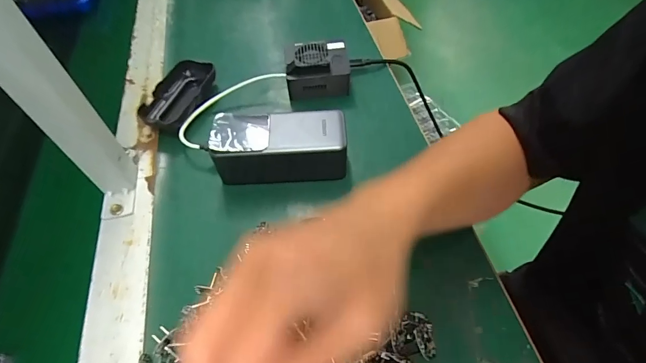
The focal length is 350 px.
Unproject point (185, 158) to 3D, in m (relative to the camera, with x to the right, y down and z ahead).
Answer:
(-0.150, -0.025, 0.384)

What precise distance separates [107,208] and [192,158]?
0.314 feet

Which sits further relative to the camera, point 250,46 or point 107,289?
point 250,46

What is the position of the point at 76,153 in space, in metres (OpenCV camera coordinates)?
(-0.214, -0.024, 0.306)

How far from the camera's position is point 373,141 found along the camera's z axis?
1.309 ft

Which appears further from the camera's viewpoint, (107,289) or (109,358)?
(107,289)

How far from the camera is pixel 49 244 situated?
0.346m

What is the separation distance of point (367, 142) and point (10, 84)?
309 mm

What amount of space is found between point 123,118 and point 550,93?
440mm

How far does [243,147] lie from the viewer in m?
0.328

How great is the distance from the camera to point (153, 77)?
0.461 meters

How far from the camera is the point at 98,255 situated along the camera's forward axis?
1.066 ft

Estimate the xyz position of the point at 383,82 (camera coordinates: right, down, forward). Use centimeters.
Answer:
(7.7, -12.6, 45.1)

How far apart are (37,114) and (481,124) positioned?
1.191ft

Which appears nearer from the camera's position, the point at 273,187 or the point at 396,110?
the point at 273,187

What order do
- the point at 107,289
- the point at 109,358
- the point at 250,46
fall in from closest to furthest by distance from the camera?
the point at 109,358
the point at 107,289
the point at 250,46

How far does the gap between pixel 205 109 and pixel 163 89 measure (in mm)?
58

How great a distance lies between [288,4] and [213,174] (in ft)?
2.428

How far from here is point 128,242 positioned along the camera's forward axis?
1.086 ft

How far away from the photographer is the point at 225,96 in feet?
1.393

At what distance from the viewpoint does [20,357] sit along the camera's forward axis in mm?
298

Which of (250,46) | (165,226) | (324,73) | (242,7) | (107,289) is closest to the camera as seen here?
(107,289)

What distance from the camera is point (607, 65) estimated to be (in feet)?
0.821
